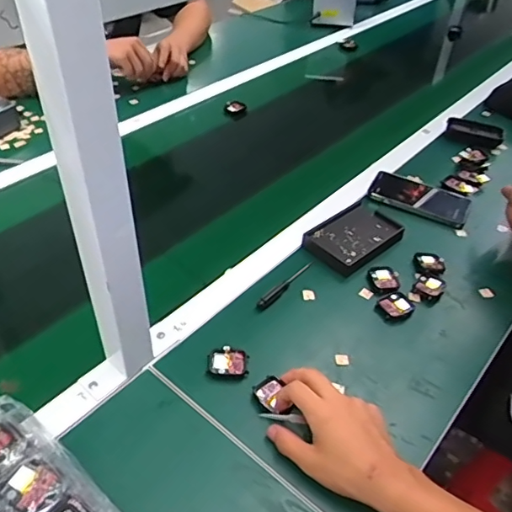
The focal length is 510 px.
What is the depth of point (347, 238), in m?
0.779
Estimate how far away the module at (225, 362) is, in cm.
61.0
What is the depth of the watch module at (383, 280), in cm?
72.8
